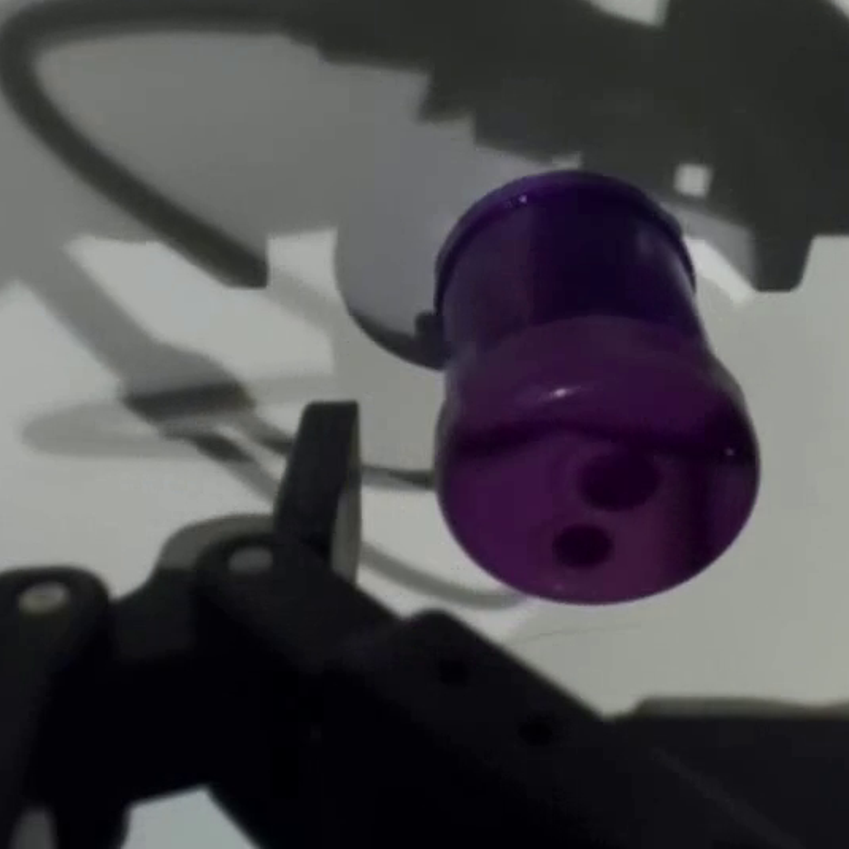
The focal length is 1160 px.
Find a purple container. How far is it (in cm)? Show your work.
Pixel: (595, 434)
Opposite edges: (447, 388), (734, 385)
Apparent size = sqrt((734 - 447)^2 + (388 - 385)^2) = 287 px
True size: about 3.8 cm
Depth = focal length * true size / apparent size = 1160 * 3.8 / 287 = 15.4 cm
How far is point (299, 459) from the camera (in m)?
0.139
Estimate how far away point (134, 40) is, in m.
0.187
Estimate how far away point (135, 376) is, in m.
0.224
